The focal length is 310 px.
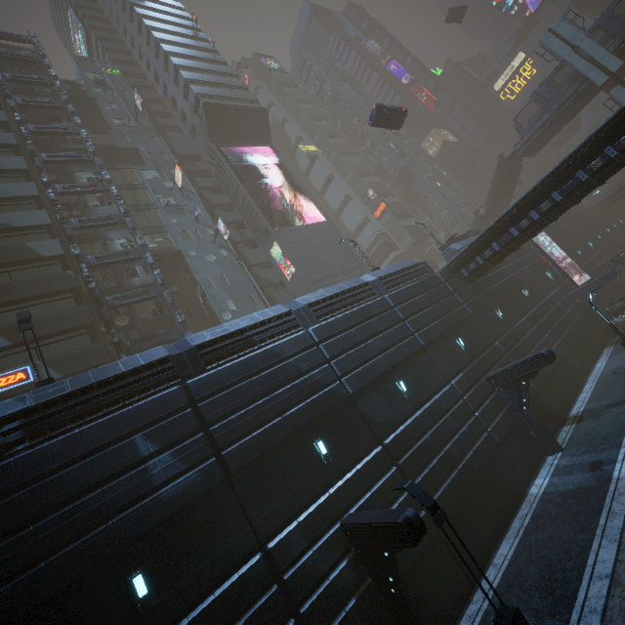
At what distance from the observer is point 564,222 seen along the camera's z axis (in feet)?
133

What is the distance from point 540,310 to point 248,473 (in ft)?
84.3

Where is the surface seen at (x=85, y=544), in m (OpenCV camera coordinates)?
(-5.98, 6.11, 8.23)

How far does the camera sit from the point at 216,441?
1076cm

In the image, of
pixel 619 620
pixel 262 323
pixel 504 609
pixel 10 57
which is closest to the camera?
pixel 504 609

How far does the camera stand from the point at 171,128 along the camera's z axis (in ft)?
139

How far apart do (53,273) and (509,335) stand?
31.3 metres

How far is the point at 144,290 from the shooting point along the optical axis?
24266mm

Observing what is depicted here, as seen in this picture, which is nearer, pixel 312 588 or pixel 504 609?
pixel 504 609

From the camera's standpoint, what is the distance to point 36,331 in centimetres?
1891

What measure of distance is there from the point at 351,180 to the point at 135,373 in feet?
198

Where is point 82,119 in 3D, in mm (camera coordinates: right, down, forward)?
(-27759, -23280, 37719)

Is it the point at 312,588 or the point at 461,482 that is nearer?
the point at 312,588

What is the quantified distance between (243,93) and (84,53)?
32.7 m

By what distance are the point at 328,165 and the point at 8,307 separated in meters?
58.3

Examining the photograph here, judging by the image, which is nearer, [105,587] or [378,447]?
[105,587]

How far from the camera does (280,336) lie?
1462cm

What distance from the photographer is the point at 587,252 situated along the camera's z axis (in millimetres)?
38312

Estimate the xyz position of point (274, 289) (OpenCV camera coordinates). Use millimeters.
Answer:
(-4155, -2536, 34531)

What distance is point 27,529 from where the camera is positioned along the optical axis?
26.2ft

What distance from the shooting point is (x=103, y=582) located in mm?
8141

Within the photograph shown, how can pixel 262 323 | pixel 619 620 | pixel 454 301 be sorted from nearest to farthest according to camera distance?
pixel 619 620
pixel 262 323
pixel 454 301

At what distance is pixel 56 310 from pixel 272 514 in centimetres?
1948
